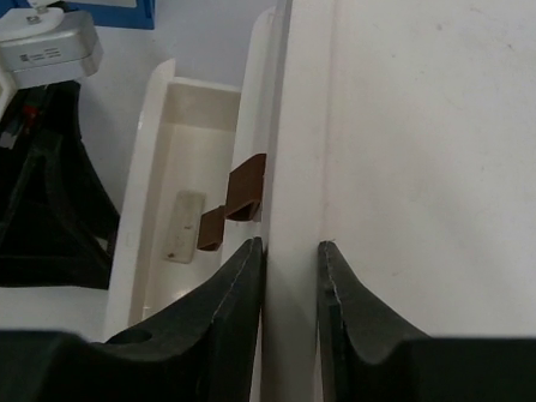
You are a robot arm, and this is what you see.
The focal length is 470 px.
What distance along the pointing axis separates the jaws from the box at (x=503, y=144) in m? Tell me briefly. Around 0.058 m forward.
What lateral correction lines the TCP up with the box at (x=503, y=144) in m? Tell me briefly. Just about 0.085 m to the right.
